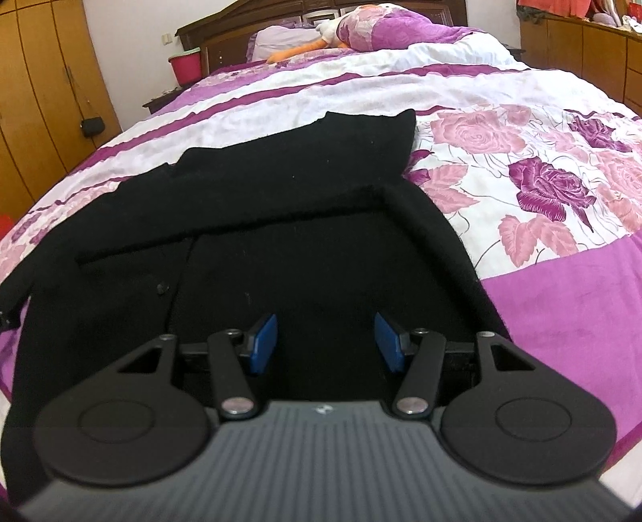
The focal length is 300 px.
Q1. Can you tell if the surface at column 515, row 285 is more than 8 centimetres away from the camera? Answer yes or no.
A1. yes

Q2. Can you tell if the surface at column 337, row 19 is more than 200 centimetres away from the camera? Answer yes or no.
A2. no

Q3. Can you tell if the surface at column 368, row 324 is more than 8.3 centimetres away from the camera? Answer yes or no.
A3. yes

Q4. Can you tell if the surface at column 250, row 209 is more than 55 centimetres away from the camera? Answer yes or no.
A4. no

